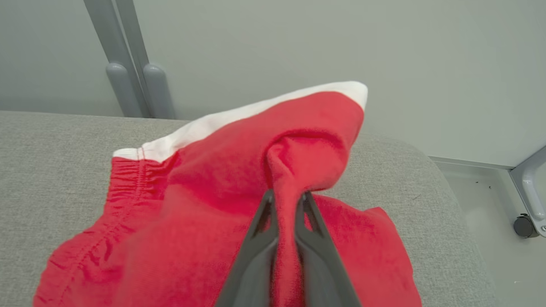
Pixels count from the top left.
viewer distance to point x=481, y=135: 674 millimeters
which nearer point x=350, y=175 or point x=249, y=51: Point x=350, y=175
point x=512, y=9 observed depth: 476 millimeters
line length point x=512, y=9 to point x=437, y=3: 132 millimeters
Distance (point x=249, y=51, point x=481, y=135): 583 millimeters
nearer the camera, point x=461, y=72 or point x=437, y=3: Point x=437, y=3
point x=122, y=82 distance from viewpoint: 562 millimeters
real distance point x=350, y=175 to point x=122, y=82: 481 millimeters
